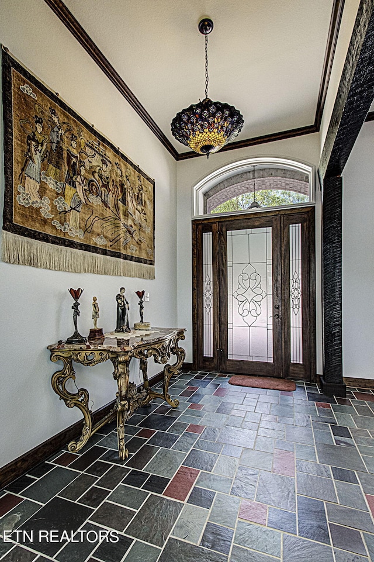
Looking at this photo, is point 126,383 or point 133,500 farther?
point 126,383

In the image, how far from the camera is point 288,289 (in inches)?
165

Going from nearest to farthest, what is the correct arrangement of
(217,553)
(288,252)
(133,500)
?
(217,553), (133,500), (288,252)

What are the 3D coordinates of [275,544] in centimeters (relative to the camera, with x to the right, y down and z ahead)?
(44, 132, 145)

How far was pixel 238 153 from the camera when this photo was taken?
4.51m

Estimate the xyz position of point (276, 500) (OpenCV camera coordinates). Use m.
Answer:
(0.54, 1.33, 1.76)

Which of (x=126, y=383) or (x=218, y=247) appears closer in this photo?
(x=126, y=383)

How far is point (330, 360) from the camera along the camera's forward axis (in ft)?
11.4

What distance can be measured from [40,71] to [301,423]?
12.2 ft

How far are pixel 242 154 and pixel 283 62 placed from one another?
1561 millimetres

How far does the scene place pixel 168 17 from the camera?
245cm

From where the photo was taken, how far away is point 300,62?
296 centimetres

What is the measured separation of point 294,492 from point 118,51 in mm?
3903

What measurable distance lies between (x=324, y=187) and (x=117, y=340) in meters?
2.97

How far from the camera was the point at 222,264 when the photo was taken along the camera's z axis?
4.57 metres

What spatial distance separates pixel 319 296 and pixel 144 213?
263 centimetres

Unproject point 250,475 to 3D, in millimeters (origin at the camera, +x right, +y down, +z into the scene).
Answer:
(442, 1341, 2006)

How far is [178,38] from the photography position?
8.69 feet

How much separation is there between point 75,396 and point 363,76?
305cm

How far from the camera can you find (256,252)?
173 inches

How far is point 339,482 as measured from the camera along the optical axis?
6.30 ft

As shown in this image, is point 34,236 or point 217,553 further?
point 34,236

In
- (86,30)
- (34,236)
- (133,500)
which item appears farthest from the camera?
(86,30)
